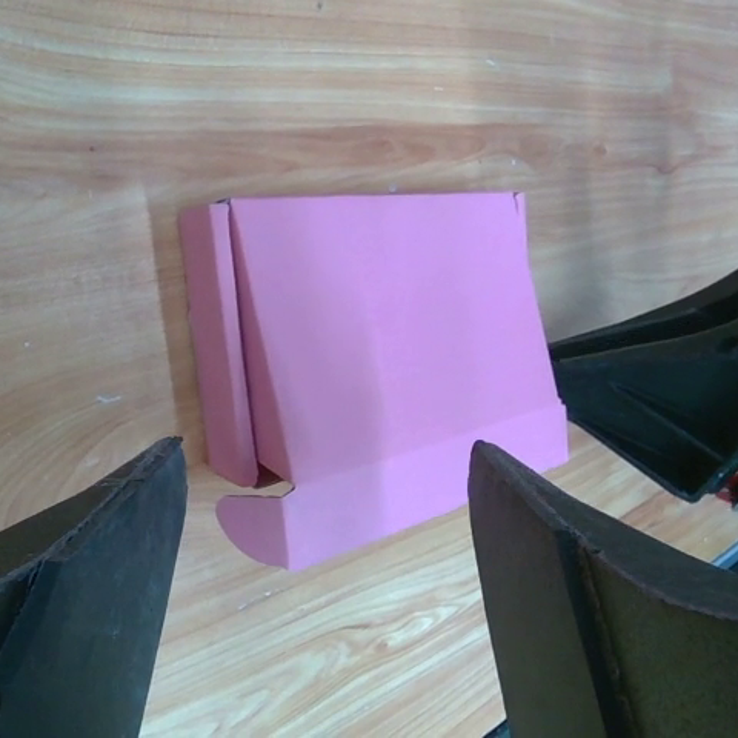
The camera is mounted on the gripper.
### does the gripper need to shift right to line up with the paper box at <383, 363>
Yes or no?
Yes.

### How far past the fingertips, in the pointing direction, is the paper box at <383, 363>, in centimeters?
4.8 centimeters.

